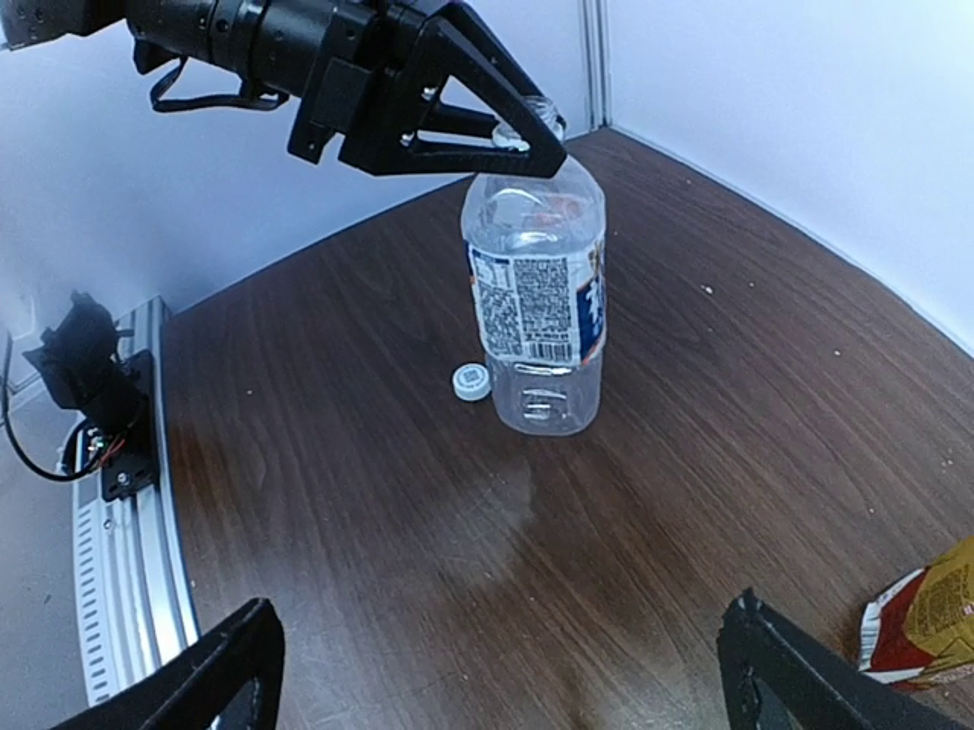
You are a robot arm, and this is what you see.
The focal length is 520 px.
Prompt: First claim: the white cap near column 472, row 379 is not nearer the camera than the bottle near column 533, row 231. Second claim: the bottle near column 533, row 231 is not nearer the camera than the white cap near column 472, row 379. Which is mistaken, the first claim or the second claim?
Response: the second claim

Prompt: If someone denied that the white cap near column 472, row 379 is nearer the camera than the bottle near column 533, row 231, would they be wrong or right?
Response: right

